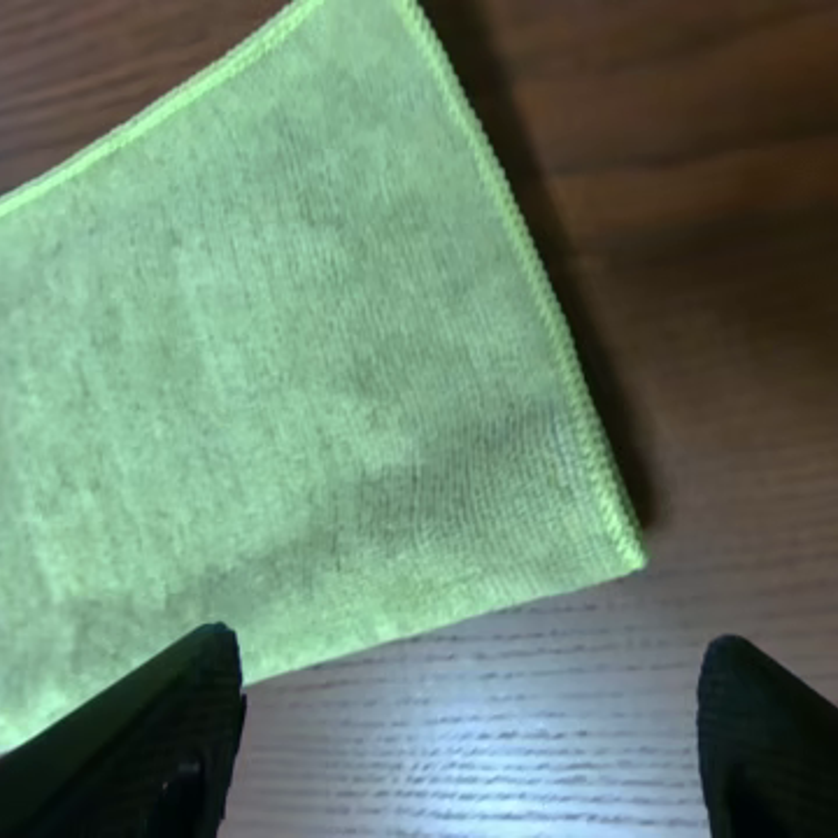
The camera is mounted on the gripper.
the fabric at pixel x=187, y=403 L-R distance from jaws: Left by 0.079 m.
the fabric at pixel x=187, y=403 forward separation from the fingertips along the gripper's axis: 0.120 m.
